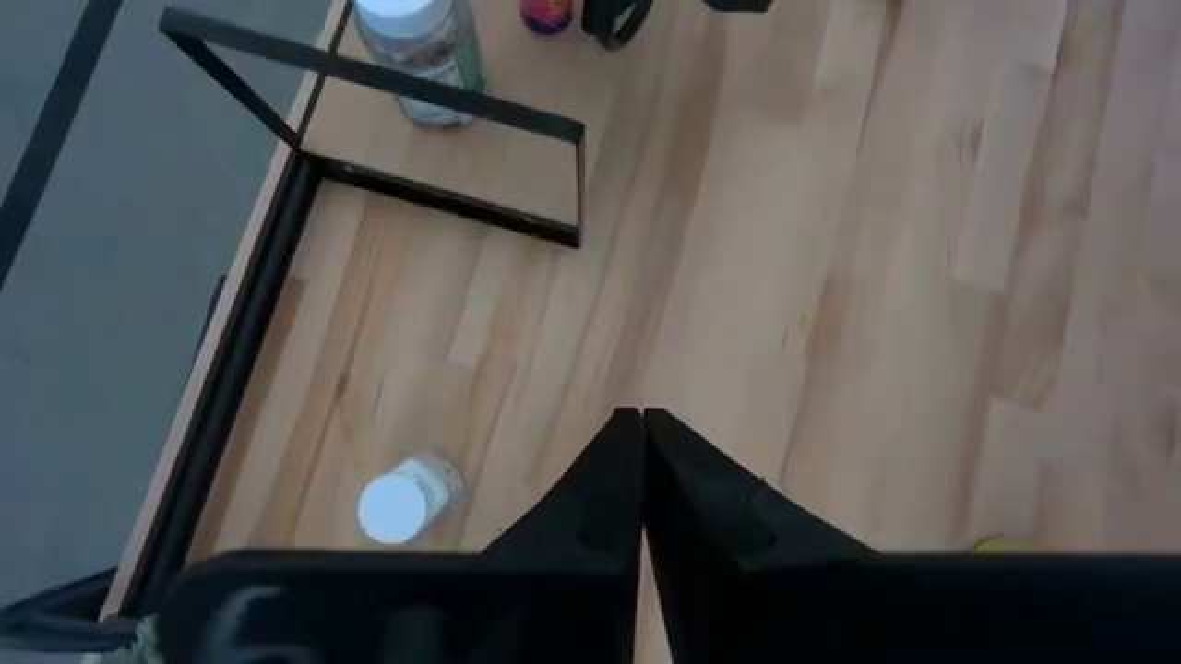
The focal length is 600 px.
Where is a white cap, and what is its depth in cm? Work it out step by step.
Pixel: (395, 515)
Opposite edges: (367, 535), (418, 484)
Size in pixels = sqrt((418 - 367)^2 + (535 - 484)^2) = 72 px
True size: about 4.0 cm
Depth = focal length * true size / size in pixels = 600 * 4.0 / 72 = 33.3 cm
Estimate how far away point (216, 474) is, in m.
0.415
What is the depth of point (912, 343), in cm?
44.2
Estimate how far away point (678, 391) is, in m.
0.433
